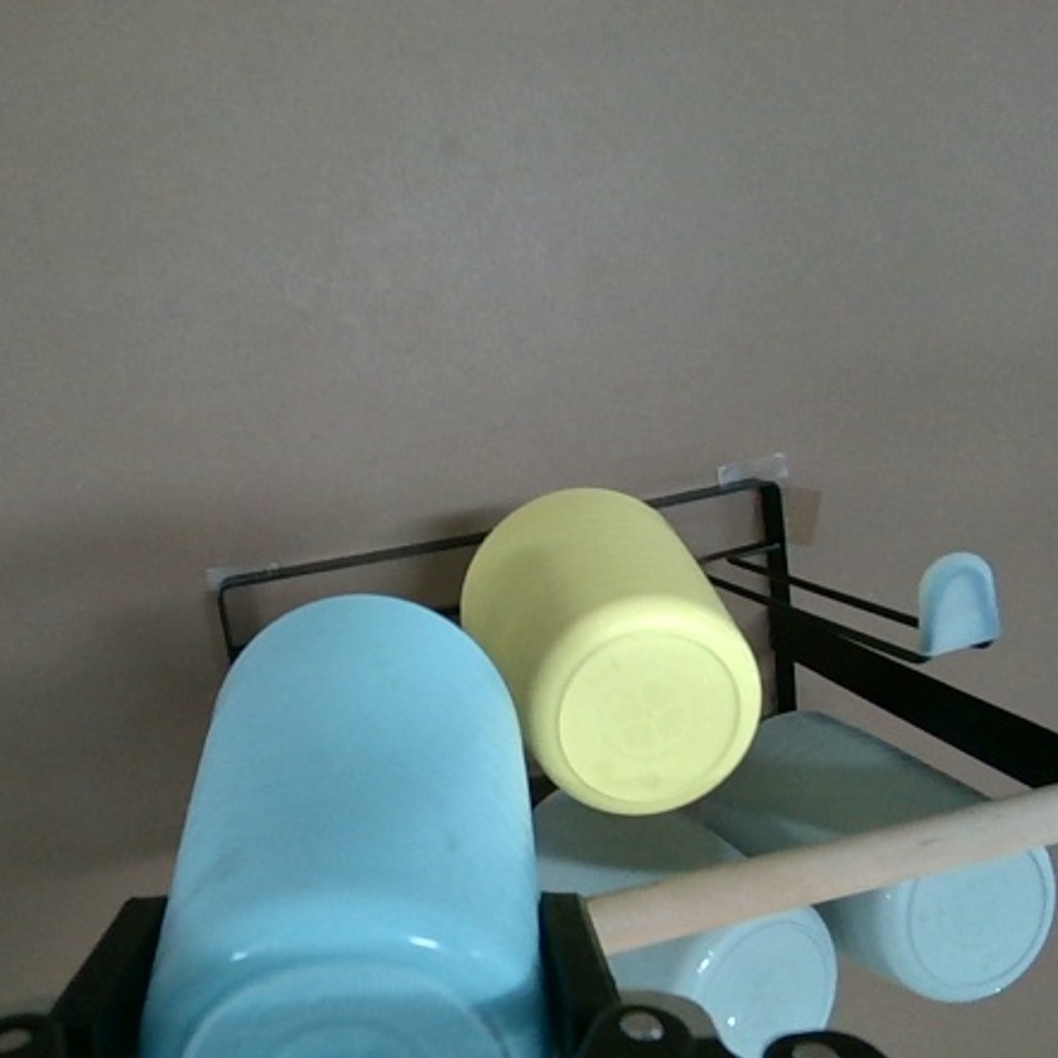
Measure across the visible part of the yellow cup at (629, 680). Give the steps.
Actual span ≈ 9.6 cm
Opposite edges: (534, 500), (693, 801)
Apparent span = √((693 - 534)² + (801 - 500)²) = 340 px
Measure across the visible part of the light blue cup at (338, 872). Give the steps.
Actual span ≈ 5.5 cm
Opposite edges: (175, 872), (534, 872)
Apparent span = 534 - 175 = 359 px
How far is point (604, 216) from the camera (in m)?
0.35
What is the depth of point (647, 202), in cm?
35.4
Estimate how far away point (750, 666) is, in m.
0.22
